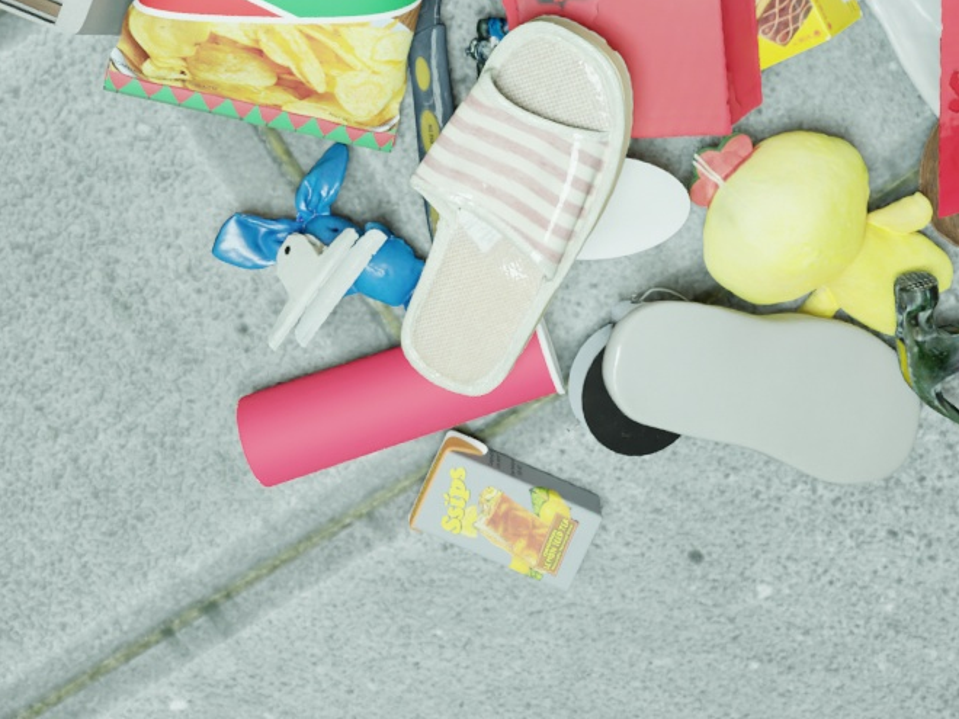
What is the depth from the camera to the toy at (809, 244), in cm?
93.7
